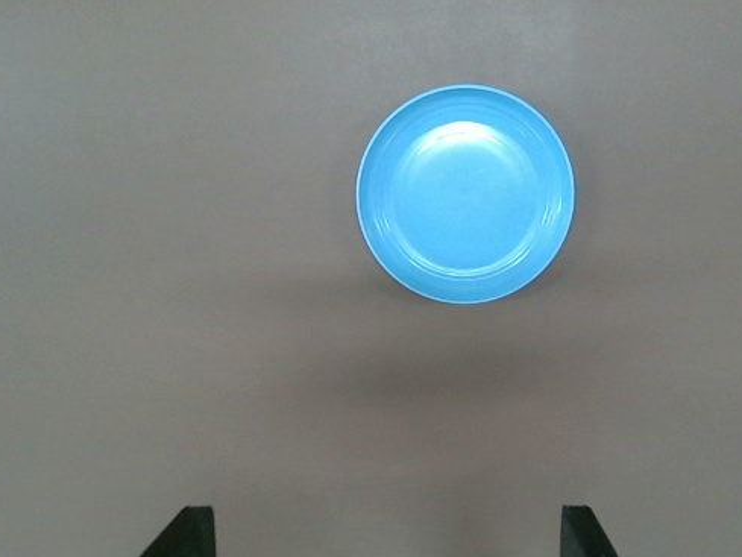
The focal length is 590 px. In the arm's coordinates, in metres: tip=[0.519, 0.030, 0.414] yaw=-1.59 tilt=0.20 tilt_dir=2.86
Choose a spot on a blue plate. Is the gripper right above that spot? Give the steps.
Blue plate: at (466, 195)
Where the gripper would land: (438, 240)
Error right in the image ~ 0.026 m
Error up in the image ~ 0.042 m
Image right, in the arm's axes = (cos(yaw), sin(yaw)) = (cos(-1.59), sin(-1.59)) = (-0.019, -1.000)
Image up, in the arm's axes = (-sin(yaw), cos(yaw)) = (1.000, -0.019)
Move = error right * image right + error up * image up = 0.026 * (-0.019, -1.000) + 0.042 * (1.000, -0.019) = (0.042, -0.027) m
Target = tip + move = (0.519, 0.030) + (0.042, -0.027) = (0.561, 0.003) m
Distance to move = sqrt(0.042**2 + (-0.027)**2) = 0.050 m
Lined up (within 0.02 m)? 0.050 >= 0.02, so no
